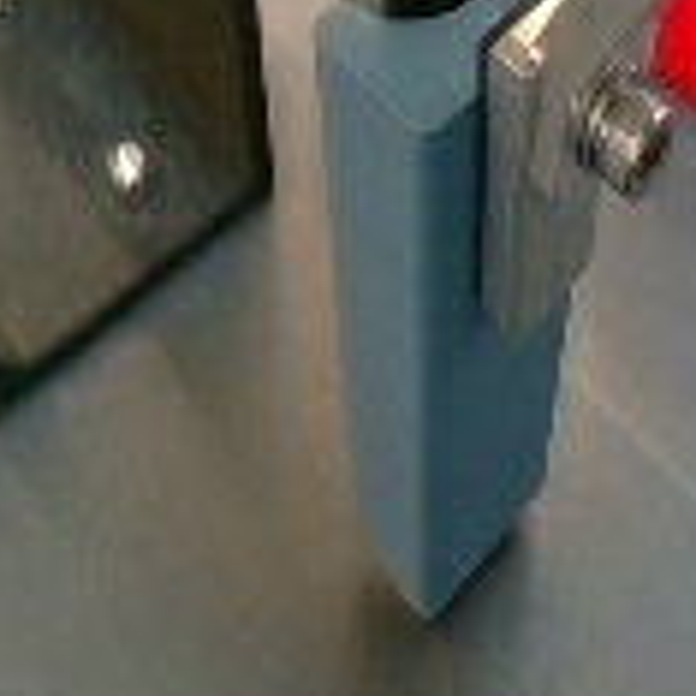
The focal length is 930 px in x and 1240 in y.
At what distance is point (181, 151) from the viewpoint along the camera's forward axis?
0.868 ft

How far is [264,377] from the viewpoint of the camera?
236 millimetres

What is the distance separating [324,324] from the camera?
243mm

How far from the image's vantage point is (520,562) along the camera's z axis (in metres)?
0.208

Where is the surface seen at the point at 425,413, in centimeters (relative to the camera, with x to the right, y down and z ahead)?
(1.4, 0.9, 16.4)

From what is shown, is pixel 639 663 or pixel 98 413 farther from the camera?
pixel 98 413

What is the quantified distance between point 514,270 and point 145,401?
0.389 feet

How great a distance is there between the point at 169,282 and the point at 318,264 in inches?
1.55

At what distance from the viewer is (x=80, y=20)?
0.293 meters

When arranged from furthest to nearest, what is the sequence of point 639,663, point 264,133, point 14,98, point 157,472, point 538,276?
1. point 14,98
2. point 264,133
3. point 157,472
4. point 639,663
5. point 538,276

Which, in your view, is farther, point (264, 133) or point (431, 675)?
point (264, 133)

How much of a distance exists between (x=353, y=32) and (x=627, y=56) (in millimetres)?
42

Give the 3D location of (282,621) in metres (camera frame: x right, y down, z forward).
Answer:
(-0.014, 0.045, 0.203)

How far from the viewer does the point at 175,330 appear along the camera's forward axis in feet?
0.800

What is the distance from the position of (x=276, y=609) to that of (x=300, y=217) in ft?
0.298

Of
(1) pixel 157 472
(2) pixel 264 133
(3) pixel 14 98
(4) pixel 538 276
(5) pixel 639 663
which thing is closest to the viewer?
(4) pixel 538 276

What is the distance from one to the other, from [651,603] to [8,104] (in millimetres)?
204

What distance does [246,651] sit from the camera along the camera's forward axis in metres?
0.201

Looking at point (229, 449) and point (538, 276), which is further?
point (229, 449)

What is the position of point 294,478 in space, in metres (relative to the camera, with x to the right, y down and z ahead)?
(-0.012, 0.023, 0.221)

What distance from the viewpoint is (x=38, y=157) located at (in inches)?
10.46

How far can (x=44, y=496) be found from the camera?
222mm

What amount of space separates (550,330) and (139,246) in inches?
4.59
